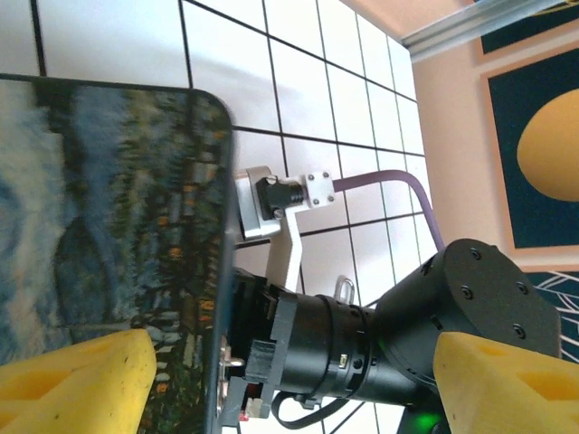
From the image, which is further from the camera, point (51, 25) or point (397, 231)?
point (397, 231)

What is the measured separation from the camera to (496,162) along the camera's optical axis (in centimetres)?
62.3

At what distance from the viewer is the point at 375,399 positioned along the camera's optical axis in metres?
0.192

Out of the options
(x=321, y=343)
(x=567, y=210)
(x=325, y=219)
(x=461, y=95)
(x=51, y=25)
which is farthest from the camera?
(x=461, y=95)

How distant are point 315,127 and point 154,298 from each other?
31.3 centimetres

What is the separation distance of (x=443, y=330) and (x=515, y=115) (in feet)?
1.960

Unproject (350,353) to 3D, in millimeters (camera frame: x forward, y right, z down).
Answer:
(185, 33, 70)

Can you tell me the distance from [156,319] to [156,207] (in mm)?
37

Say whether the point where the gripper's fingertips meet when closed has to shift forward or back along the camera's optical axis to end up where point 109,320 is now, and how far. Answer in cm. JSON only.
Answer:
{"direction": "forward", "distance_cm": 2.3}

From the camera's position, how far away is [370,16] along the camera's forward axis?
54.1 cm

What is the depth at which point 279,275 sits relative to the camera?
197mm

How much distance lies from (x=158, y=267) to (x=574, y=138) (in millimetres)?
678

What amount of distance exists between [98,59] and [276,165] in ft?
0.546

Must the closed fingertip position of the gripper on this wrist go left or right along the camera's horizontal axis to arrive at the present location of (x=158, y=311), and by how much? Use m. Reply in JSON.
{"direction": "left", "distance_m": 0.044}

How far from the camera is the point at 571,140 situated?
562 millimetres

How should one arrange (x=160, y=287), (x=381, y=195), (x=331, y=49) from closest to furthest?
(x=160, y=287), (x=331, y=49), (x=381, y=195)

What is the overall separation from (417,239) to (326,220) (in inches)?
9.93

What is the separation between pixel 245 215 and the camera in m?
0.193

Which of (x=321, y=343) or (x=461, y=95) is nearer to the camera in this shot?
(x=321, y=343)

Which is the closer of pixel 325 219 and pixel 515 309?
pixel 515 309

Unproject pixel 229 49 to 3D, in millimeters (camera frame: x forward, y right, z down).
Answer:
(308, -51, -147)

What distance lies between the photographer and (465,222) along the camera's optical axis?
25.87 inches

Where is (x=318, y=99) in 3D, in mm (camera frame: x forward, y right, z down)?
(405, 35, -135)

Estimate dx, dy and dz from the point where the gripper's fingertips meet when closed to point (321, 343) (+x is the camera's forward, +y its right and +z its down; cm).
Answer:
(8.8, 1.6, 2.9)

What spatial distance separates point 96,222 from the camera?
11.9 centimetres

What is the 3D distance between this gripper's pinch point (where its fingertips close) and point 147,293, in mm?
55

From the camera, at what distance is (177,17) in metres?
0.271
